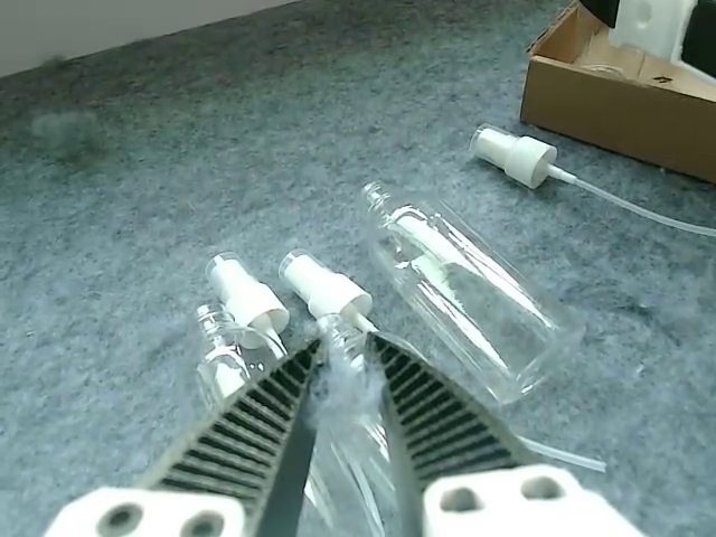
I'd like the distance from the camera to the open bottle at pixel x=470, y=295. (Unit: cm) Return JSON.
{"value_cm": 22.7}
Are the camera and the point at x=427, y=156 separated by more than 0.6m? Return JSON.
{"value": false}
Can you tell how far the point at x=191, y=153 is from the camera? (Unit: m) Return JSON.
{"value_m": 0.307}
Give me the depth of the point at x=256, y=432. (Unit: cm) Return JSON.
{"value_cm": 9.7}
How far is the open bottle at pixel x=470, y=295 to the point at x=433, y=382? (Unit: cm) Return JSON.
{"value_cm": 12.3}
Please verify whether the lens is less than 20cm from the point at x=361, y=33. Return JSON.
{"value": false}
